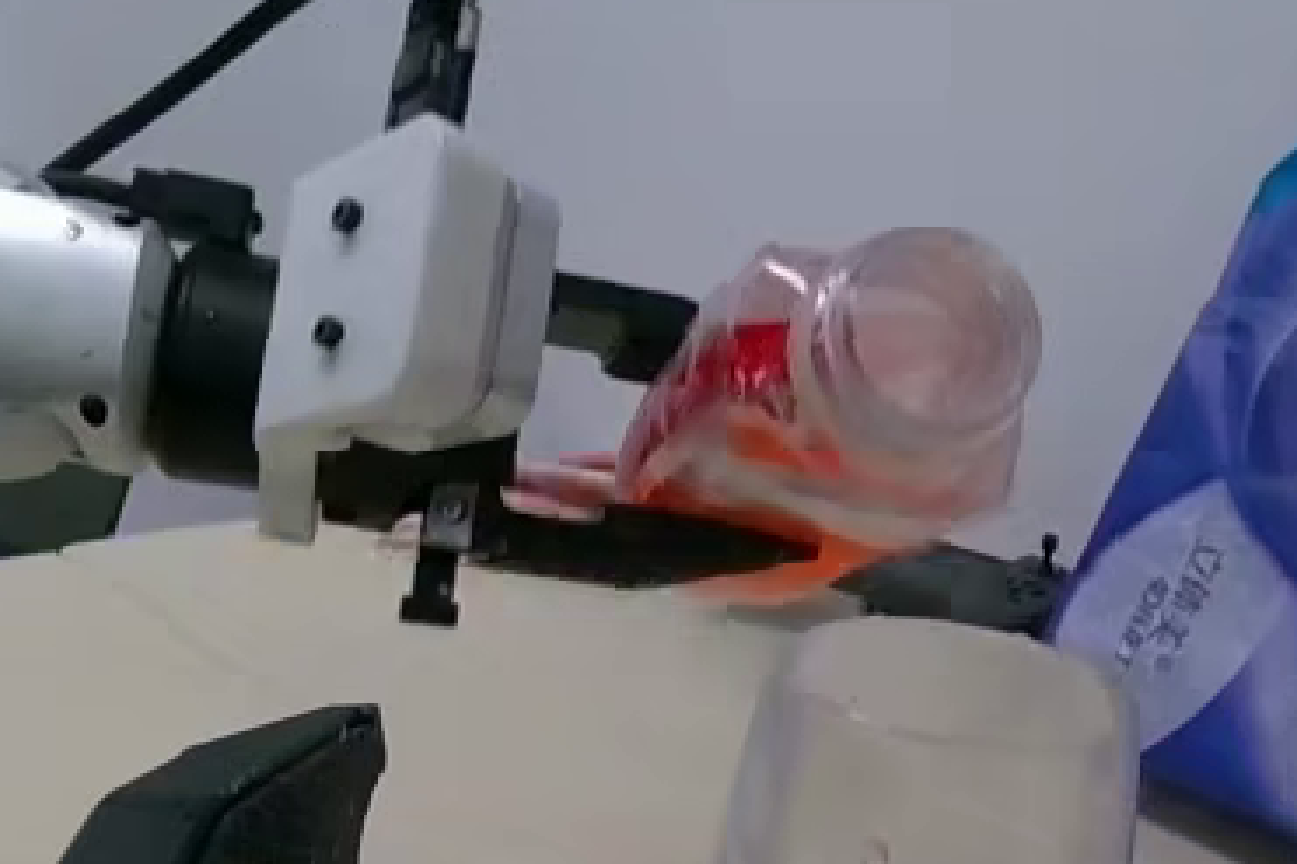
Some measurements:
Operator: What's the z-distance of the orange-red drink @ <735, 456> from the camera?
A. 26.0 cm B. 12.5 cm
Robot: A
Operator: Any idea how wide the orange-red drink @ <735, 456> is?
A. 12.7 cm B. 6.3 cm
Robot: B
